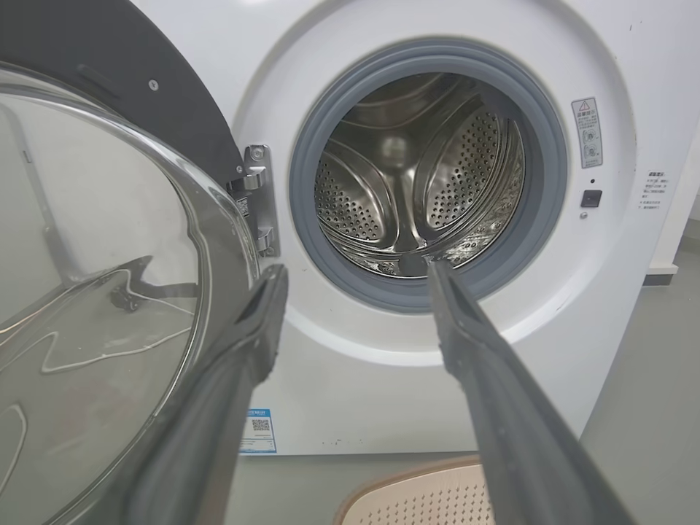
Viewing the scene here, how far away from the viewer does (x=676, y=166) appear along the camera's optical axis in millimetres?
393

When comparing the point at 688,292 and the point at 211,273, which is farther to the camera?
the point at 688,292

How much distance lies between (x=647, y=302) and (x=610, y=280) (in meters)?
0.82

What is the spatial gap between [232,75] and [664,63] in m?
0.46

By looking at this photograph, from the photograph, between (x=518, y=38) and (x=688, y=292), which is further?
(x=688, y=292)

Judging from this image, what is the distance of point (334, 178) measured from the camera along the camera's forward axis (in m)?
0.80

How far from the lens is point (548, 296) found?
49.4 centimetres

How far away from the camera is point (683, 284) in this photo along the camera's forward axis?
113.1 centimetres

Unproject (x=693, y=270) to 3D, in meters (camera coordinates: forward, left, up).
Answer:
(1.205, -1.242, -0.032)

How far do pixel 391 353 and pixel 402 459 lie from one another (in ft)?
0.77

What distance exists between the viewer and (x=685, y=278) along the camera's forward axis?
116.3cm

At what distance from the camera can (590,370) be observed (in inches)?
21.07

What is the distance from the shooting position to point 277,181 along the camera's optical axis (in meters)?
0.44

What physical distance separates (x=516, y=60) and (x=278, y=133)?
0.902ft

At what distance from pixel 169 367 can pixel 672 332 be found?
3.965 ft

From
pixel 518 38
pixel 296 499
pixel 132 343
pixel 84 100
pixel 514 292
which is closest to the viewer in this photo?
pixel 84 100

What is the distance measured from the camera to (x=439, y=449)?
2.037 feet

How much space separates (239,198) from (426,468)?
41.4 cm

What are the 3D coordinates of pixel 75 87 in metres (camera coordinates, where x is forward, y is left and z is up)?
(0.223, 0.173, 0.110)

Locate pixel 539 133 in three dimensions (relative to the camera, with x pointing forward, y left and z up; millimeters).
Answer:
(401, -220, 150)

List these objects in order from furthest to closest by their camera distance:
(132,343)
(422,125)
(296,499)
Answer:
(422,125), (296,499), (132,343)

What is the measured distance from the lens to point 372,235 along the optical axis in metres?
0.86

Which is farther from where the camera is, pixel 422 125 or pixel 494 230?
pixel 422 125
